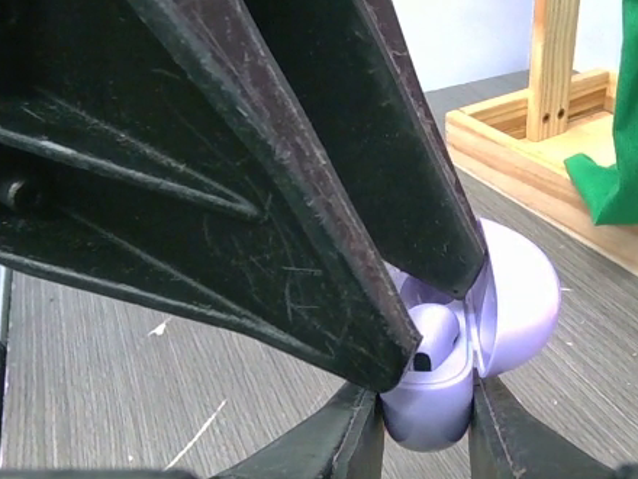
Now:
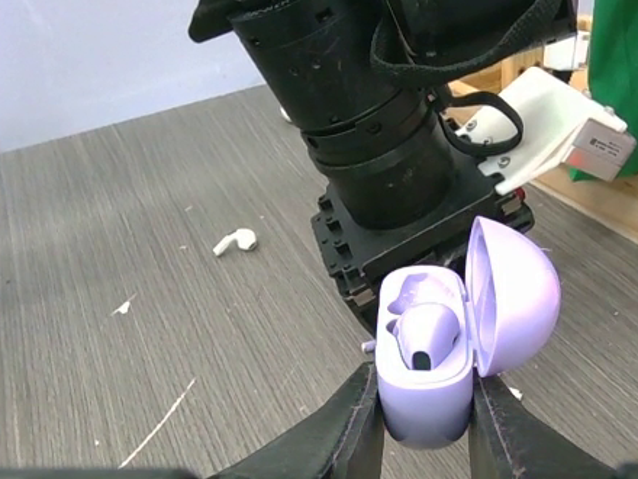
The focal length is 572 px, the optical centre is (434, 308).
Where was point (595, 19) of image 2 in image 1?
[621, 75]
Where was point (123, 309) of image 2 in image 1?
[159, 331]
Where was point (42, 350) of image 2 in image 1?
[81, 366]
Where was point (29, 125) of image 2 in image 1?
hidden
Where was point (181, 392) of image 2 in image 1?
[212, 412]
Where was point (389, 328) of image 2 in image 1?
moved
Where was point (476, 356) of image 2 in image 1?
moved
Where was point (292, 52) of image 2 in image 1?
moved
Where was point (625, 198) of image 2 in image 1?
out of view
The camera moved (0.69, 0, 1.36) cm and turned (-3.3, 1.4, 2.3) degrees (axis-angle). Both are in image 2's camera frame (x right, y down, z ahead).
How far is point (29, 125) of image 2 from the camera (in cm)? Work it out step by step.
Same point in image 1: hidden, so can't triangulate
Depth ≈ 62.3 cm
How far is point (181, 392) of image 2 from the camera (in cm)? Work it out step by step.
Same point in image 1: (212, 412)
Lens distortion: small
With the camera's turn undone = (212, 412) rotated by (3.3, -1.4, -2.3) degrees = (202, 388)
Shift in x = 202 - 181 = 21 px
Pixels from centre = 202 - 434 = -232 px
Depth = (focal length * move right - pixels from centre * move ahead) / shift = (572 * 0.69 - (-232) * 1.36) / 21 = (394.68 - (-315.52)) / 21 = 710.2 / 21 = 33.8 cm
